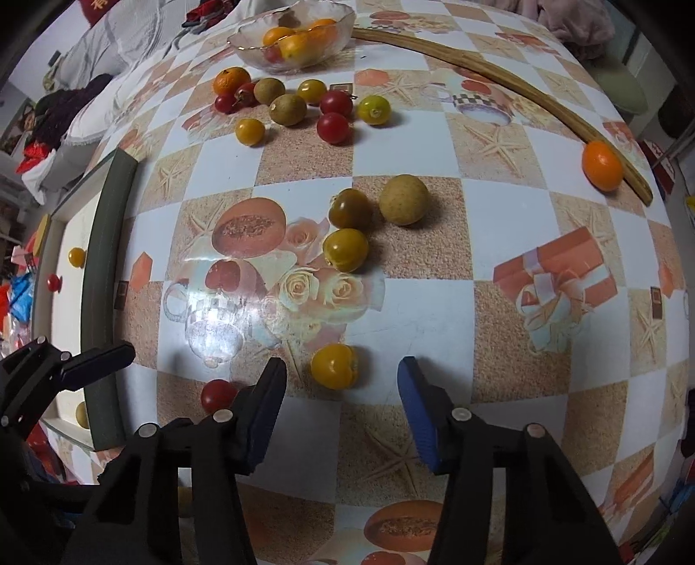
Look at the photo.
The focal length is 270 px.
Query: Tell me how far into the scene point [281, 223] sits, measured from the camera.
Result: Point [281, 223] sits about 6 inches away.
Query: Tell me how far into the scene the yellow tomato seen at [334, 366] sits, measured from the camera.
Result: The yellow tomato seen at [334, 366] sits about 5 inches away.
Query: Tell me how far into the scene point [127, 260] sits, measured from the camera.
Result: Point [127, 260] sits about 7 inches away.
